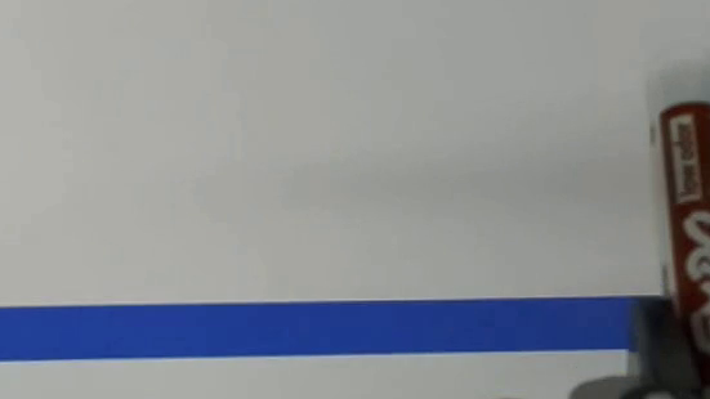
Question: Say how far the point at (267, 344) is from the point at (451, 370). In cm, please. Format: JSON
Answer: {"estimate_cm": 7.2}

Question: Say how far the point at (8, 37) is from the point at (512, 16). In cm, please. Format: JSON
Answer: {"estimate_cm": 16.4}

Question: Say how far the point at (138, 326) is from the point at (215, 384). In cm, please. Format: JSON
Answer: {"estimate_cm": 3.7}

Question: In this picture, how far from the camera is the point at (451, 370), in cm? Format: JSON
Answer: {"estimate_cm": 37.1}

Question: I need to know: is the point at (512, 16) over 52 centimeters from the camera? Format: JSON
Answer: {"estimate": false}

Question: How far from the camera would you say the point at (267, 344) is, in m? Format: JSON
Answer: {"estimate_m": 0.376}

